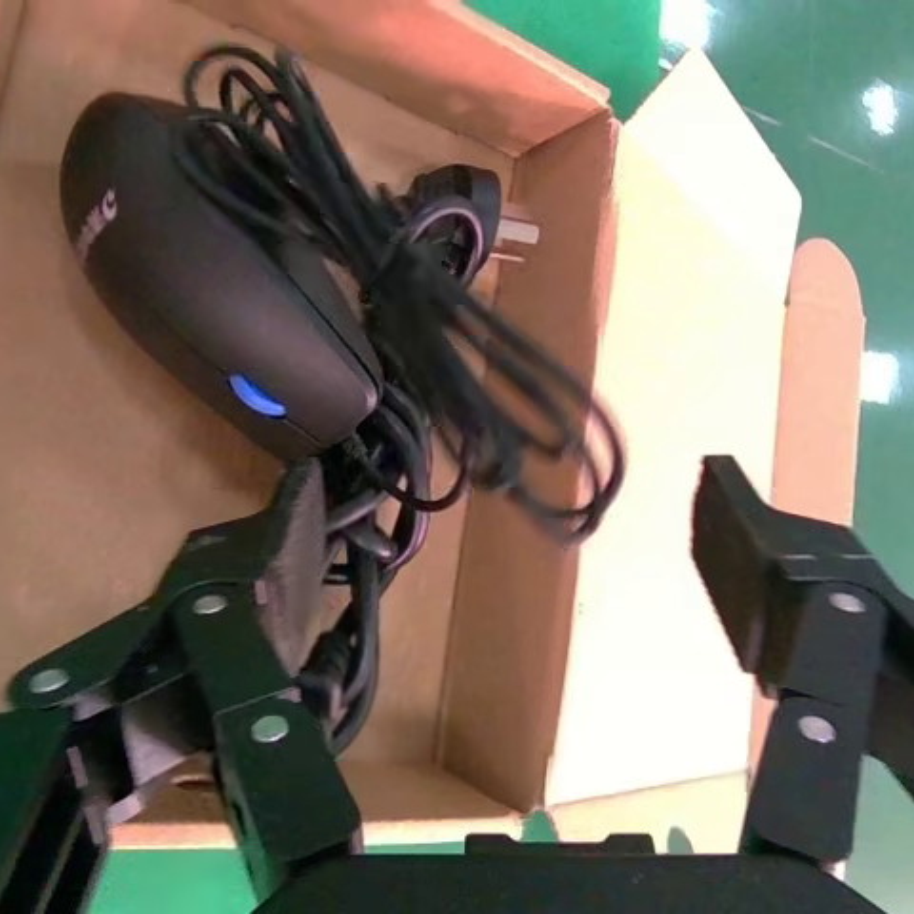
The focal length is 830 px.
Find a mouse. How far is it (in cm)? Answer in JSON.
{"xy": [223, 296], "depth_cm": 19.5}
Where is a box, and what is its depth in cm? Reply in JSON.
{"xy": [50, 467], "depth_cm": 22.1}
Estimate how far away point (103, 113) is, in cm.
19.4
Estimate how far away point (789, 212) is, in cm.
39.7
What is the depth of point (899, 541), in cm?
44.9
